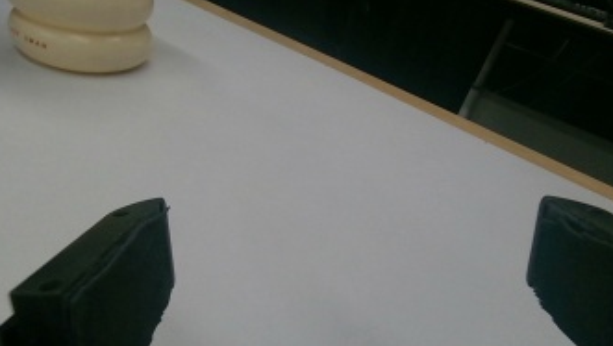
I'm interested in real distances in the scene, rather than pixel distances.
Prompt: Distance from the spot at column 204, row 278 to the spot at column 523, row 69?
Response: Roughly 1.64 metres in a straight line.

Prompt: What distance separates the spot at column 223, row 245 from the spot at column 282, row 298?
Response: approx 0.04 metres

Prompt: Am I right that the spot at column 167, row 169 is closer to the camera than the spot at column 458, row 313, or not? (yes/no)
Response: No

